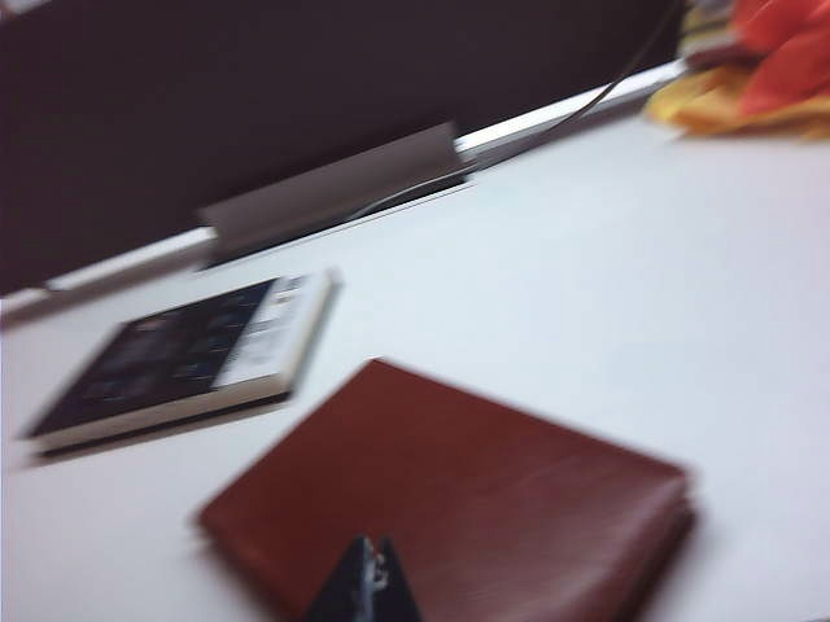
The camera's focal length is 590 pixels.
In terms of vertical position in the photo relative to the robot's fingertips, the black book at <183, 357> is further up.
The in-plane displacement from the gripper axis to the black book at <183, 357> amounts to 201 mm to the left and 215 mm down.
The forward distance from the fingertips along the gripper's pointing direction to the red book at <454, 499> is 121 mm.
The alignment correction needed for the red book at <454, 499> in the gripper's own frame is 21 mm to the right and 132 mm down.
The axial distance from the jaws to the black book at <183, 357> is 340 mm.
